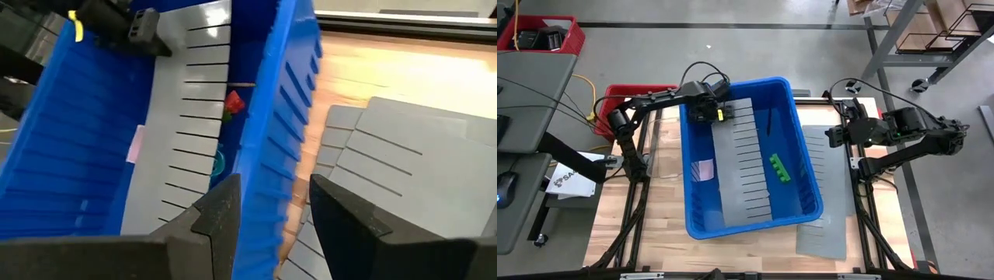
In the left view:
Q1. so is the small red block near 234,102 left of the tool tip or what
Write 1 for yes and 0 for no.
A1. 1

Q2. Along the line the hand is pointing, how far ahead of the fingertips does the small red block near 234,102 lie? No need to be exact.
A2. 0.33 m.

